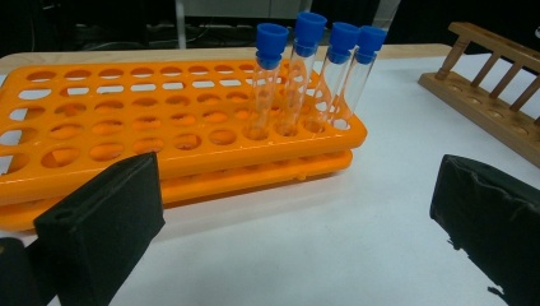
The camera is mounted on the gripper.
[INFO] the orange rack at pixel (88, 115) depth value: 0.177 metres
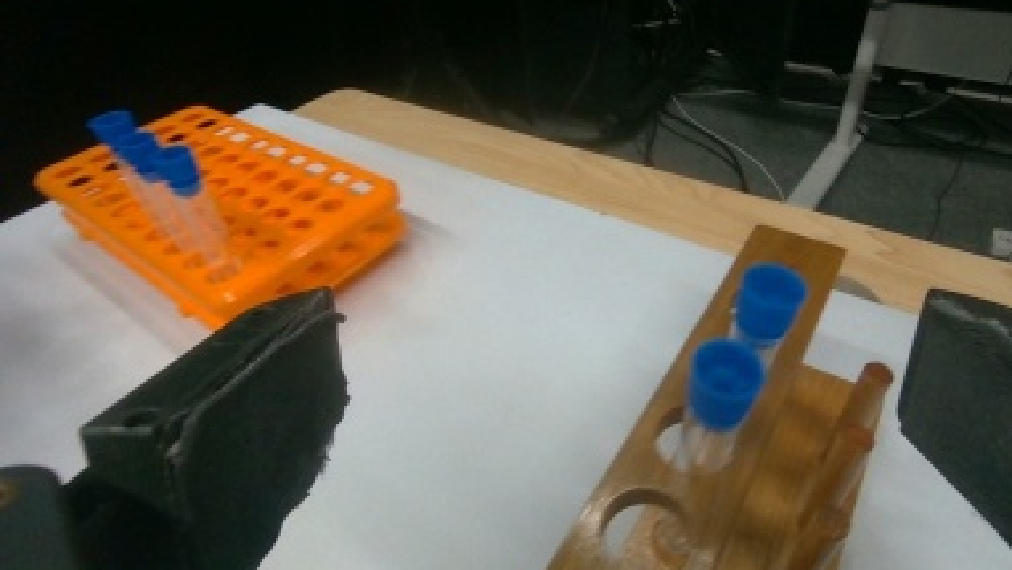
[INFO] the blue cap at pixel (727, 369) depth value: 0.133 metres
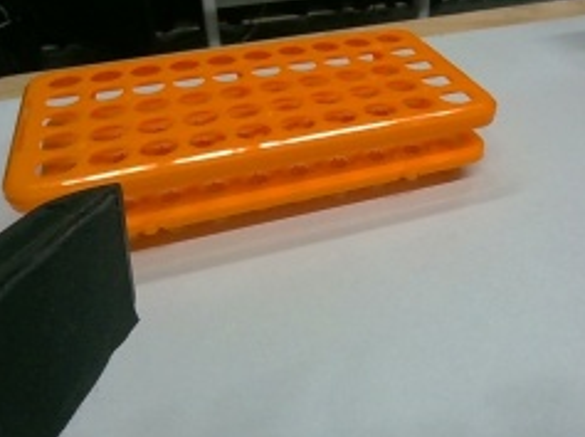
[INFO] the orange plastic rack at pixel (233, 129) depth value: 0.266 metres
